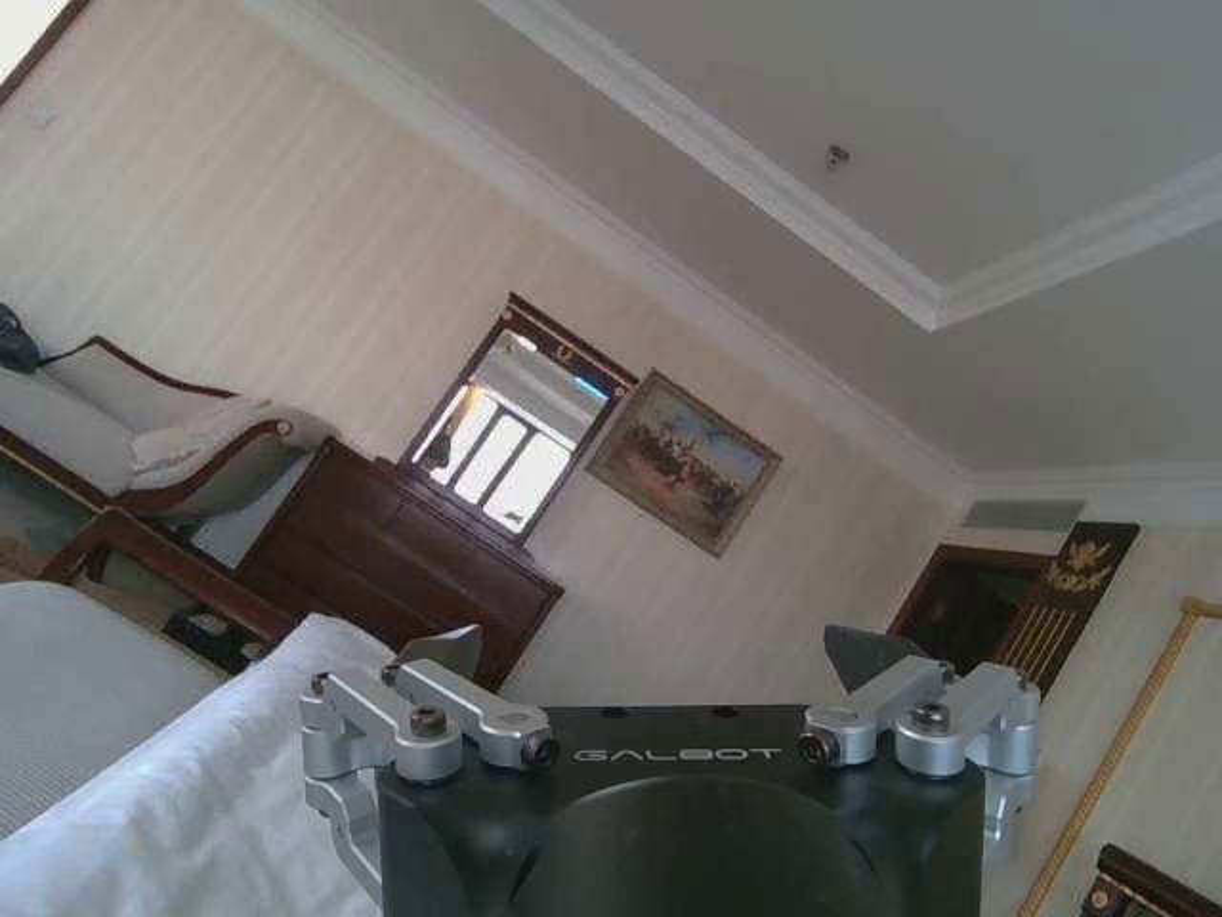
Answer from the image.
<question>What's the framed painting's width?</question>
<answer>3 ft</answer>
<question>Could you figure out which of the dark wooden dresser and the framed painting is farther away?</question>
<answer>the framed painting</answer>
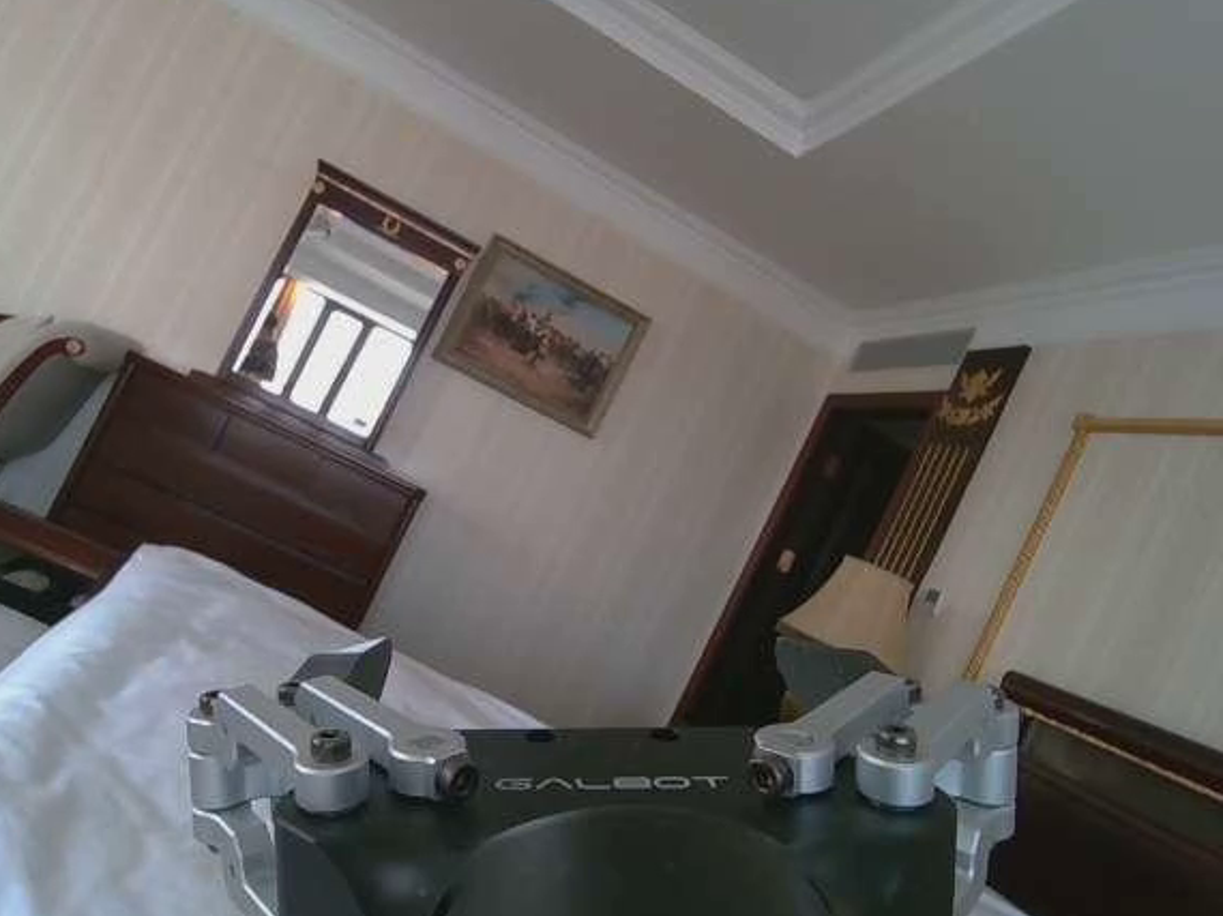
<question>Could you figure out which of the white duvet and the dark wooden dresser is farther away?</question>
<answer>the dark wooden dresser</answer>
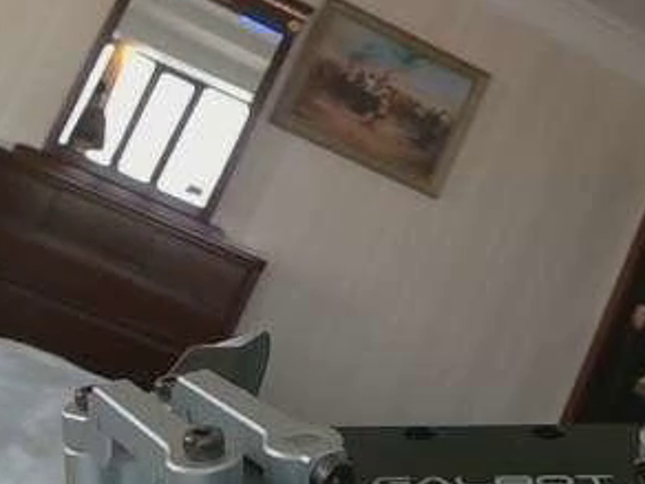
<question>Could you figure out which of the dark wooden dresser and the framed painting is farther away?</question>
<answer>the framed painting</answer>
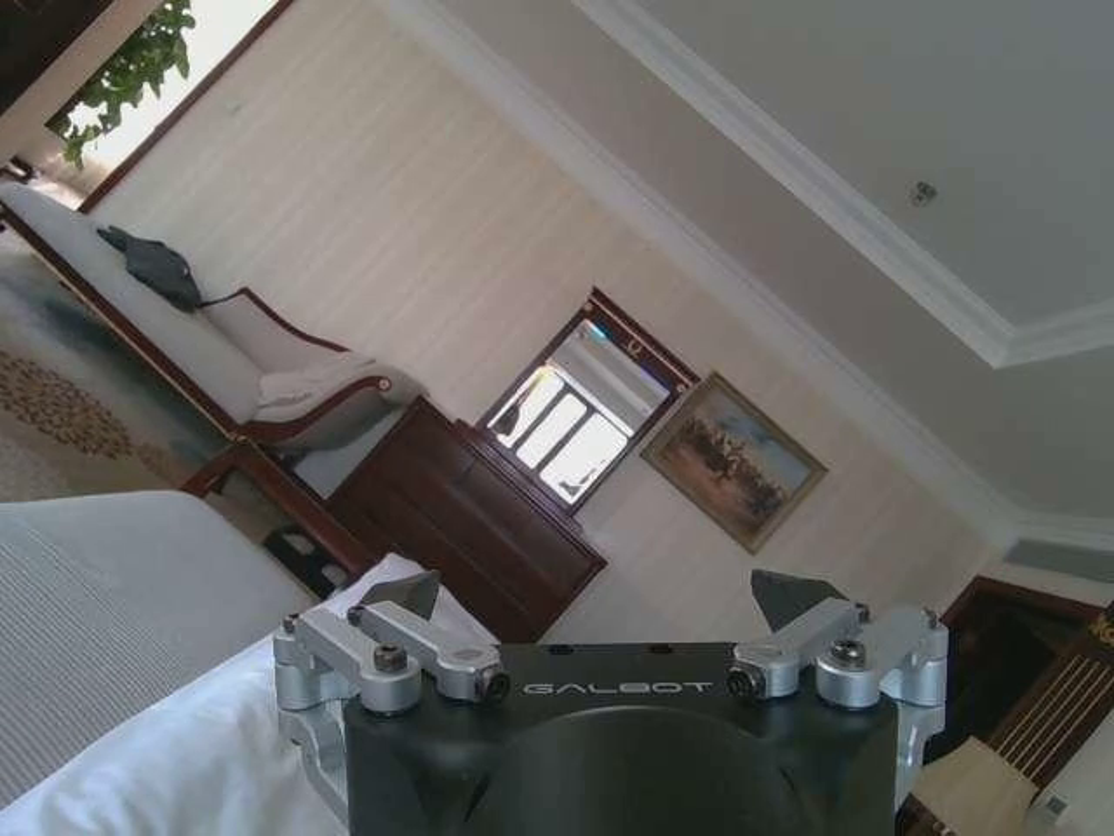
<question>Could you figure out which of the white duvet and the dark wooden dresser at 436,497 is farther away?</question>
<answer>the dark wooden dresser</answer>
